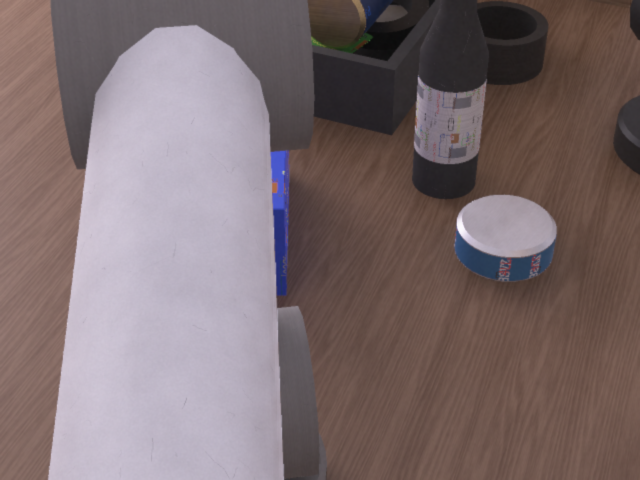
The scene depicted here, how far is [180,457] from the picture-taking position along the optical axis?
1.190ft

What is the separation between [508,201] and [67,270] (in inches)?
15.22

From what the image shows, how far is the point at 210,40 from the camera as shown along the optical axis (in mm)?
518

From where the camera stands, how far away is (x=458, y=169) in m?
1.02

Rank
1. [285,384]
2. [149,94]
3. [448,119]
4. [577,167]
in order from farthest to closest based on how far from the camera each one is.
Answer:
[577,167] → [448,119] → [285,384] → [149,94]

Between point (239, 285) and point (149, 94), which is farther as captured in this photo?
point (149, 94)

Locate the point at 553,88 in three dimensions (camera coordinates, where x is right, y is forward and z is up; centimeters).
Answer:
(24.8, 118.9, 16.1)

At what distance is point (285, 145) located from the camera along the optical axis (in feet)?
1.87

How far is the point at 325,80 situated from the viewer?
111.4cm

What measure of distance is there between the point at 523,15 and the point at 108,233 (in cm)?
88.0

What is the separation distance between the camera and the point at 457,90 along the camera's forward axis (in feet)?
3.16

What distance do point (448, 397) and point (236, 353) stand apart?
1.533 ft

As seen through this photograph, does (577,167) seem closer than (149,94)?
No

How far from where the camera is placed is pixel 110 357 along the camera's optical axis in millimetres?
394

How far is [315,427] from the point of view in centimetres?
67.3

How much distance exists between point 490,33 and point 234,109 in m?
0.81

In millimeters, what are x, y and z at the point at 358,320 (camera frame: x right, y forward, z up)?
(31, 911, -66)

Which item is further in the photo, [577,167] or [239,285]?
[577,167]

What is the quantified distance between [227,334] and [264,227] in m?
0.07

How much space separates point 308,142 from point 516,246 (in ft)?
1.31

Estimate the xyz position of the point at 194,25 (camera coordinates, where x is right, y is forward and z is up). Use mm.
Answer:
(-58, 521, 100)

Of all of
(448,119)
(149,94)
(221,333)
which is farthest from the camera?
(448,119)

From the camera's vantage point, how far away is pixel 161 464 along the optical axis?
1.183 feet
